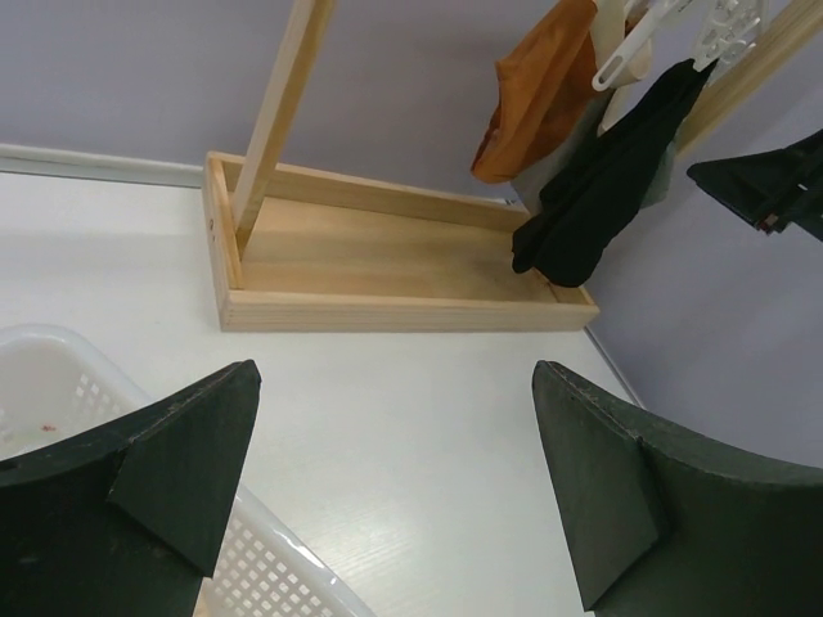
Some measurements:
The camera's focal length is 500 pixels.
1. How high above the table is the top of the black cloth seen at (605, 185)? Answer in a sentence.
The top of the black cloth seen at (605, 185) is 375 mm above the table.
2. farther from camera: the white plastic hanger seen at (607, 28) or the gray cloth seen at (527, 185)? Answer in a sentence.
Between the white plastic hanger seen at (607, 28) and the gray cloth seen at (527, 185), the object deeper in the scene is the gray cloth.
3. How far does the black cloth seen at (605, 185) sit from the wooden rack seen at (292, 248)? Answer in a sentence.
Measured point to point, the wooden rack seen at (292, 248) and the black cloth seen at (605, 185) are 377 mm apart.
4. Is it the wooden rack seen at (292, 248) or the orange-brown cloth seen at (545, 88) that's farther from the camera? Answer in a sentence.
Depth comparison of the wooden rack seen at (292, 248) and the orange-brown cloth seen at (545, 88): the farther is the wooden rack.
